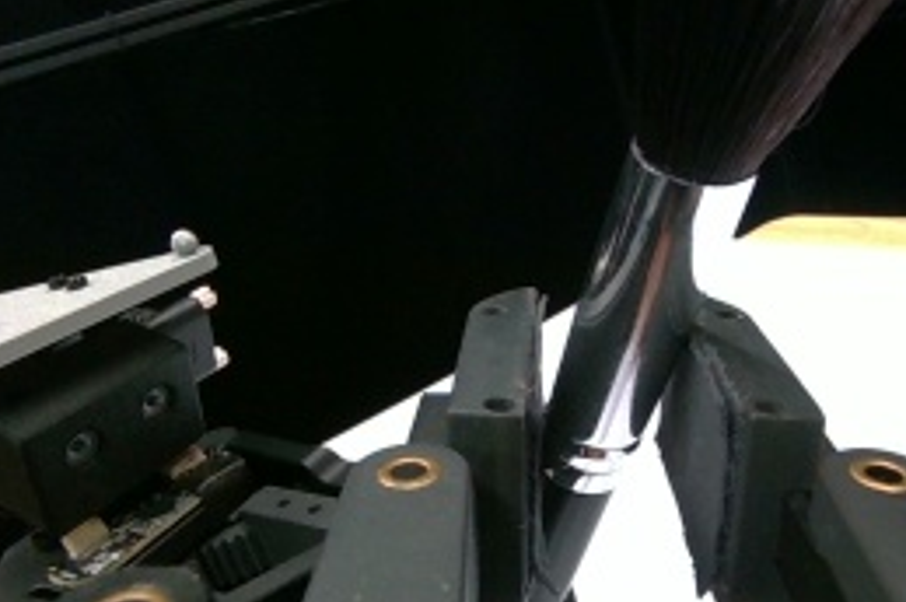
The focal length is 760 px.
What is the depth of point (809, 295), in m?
0.470
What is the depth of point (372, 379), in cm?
114.8
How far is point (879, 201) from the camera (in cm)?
142.5
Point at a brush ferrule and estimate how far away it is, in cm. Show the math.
Pixel: (638, 302)
Opposite edges: (575, 310), (681, 346)
Size in the image = √((681 − 575)² + (346 − 310)²) = 112 px
Real size ≈ 1.3 cm
Depth = focal length × real size ÷ size in the image = 760 × 1.3 ÷ 112 = 8.8 cm
